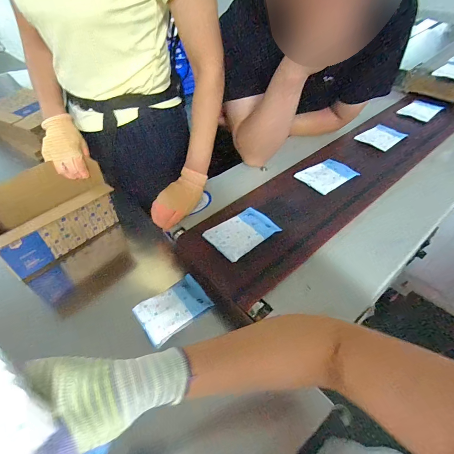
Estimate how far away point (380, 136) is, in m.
0.772
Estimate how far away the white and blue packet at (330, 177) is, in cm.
67.0
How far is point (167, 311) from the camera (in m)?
0.529
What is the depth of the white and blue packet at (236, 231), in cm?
55.4
